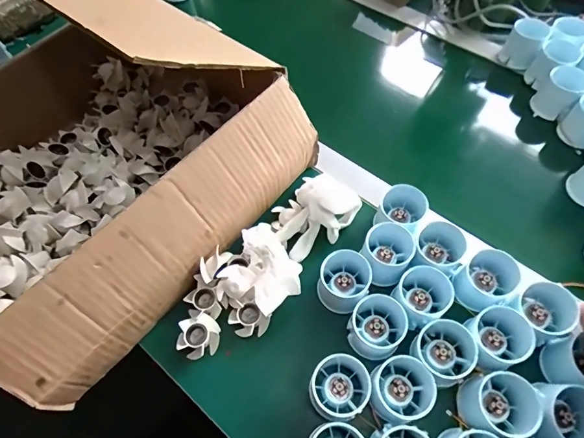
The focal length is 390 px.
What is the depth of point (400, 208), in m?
0.415
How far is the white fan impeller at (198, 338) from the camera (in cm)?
40.2
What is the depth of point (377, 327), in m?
0.363
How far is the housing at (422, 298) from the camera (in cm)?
39.4
